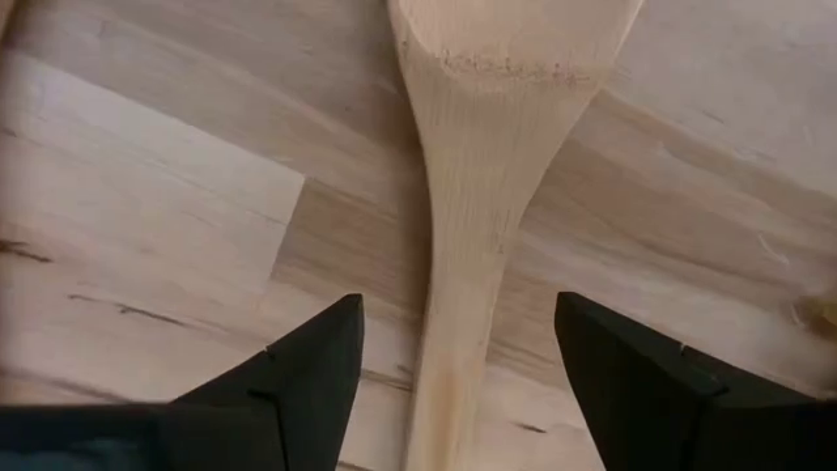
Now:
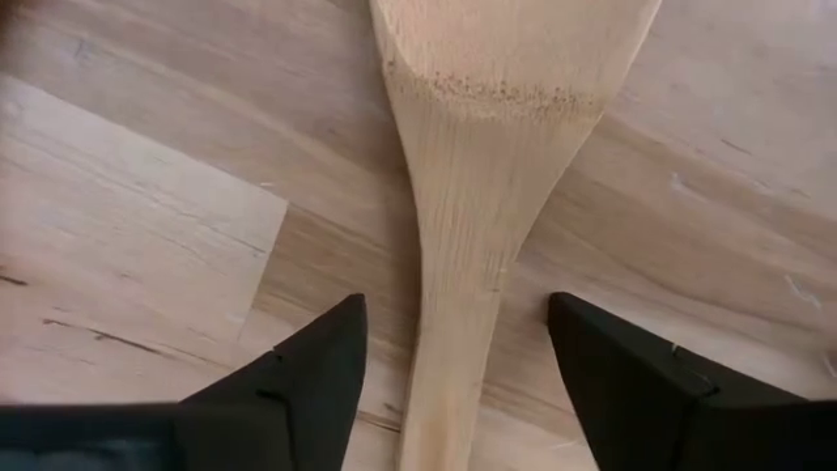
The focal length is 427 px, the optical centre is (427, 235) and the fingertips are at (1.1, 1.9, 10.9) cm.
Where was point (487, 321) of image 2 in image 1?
[491, 285]
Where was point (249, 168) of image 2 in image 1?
[267, 144]
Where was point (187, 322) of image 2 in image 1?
[208, 294]
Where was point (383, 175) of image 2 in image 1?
[394, 149]
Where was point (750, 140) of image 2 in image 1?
[725, 112]
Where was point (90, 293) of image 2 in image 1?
[114, 269]
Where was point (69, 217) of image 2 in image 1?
[93, 195]
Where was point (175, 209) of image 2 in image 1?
[195, 185]
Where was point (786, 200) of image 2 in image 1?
[759, 166]
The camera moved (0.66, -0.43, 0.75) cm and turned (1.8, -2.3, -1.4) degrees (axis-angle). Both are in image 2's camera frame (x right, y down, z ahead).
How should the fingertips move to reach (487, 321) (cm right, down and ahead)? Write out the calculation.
In image 1: (491, 285)
Lens distortion: small
With the camera's turn undone = (491, 285) rotated by (-1.8, 2.3, 1.4) degrees = (508, 301)
Disparity in x = 508 − 487 = 21 px
Pixels from centre = 508 − 427 = 81 px
Depth = (focal length × move right − pixels from centre × move ahead) / disparity = (427 × 0.66 − 81 × 0.75) / 21 = (281.82 − 60.75) / 21 = 221.07 / 21 = 10.5 cm
Right of the camera = (x − centre x) × depth / focal length = (487 − 427) × 10.5 / 427 = 1.5 cm
Down from the camera = (y − centre y) × depth / focal length = (321 − 235) × 10.5 / 427 = 2.1 cm
Offset = (right, down, depth) − fingertips = (1.5, 2.1, 10.5) − (1.1, 1.9, 10.9) = (0.4, 0.2, -0.4) cm
Between the fingers? yes
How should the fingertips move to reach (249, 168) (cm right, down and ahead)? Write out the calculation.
In image 1: (267, 144)
Lens distortion: small
With the camera's turn undone = (267, 144) rotated by (-1.8, 2.3, 1.4) degrees = (289, 156)
Disparity in x = 289 − 249 = 40 px
Pixels from centre = 289 − 427 = -138 px
Depth = (focal length × move right − pixels from centre × move ahead) / disparity = (427 × 0.66 − (-138) × 0.75) / 40 = (281.82 − (-103.5)) / 40 = 385.32 / 40 = 9.6 cm
Right of the camera = (x − centre x) × depth / focal length = (249 − 427) × 9.6 / 427 = -4.0 cm
Down from the camera = (y − centre y) × depth / focal length = (168 − 235) × 9.6 / 427 = -1.5 cm
Offset = (right, down, depth) − fingertips = (-4.0, -1.5, 9.6) − (1.1, 1.9, 10.9) = (-5.1, -3.4, -1.3) cm
Between the fingers? no
